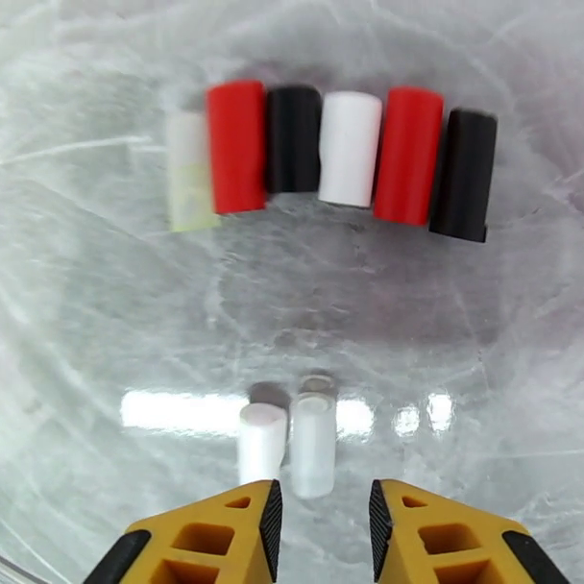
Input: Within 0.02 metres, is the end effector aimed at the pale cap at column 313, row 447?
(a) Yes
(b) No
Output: (b) No
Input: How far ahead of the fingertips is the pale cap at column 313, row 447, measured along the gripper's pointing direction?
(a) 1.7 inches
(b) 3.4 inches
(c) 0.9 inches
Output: (a) 1.7 inches
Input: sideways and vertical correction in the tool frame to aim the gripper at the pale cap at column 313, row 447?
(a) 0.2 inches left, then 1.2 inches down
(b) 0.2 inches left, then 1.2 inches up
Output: (a) 0.2 inches left, then 1.2 inches down
